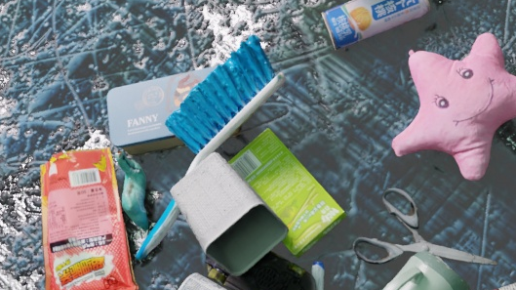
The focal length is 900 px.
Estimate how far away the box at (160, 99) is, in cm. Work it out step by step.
Opposite edges: (107, 93), (213, 69)
True size parallel to the image plane ≈ 14.5 cm
Apparent size = √((213 − 107)² + (93 − 69)²) = 109 px
Depth = focal length × true size ÷ apparent size = 900 × 14.5 ÷ 109 = 119.7 cm
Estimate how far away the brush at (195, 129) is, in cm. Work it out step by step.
Opposite edges: (274, 72), (135, 256)
True size parallel to the image plane ≈ 29.1 cm
Apparent size = √((274 − 135)² + (256 − 72)²) = 231 px
Depth = focal length × true size ÷ apparent size = 900 × 29.1 ÷ 231 = 113.4 cm
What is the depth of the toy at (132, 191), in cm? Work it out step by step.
Opposite edges: (126, 152), (137, 227)
True size parallel to the image plane ≈ 9.8 cm
Apparent size = √((137 − 126)² + (227 − 152)²) = 76 px
Depth = focal length × true size ÷ apparent size = 900 × 9.8 ÷ 76 = 116.1 cm
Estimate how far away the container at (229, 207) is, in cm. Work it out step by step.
Opposite edges: (187, 173), (263, 257)
True size parallel to the image plane ≈ 13.8 cm
Apparent size = √((263 − 187)² + (257 − 173)²) = 113 px
Depth = focal length × true size ÷ apparent size = 900 × 13.8 ÷ 113 = 109.9 cm
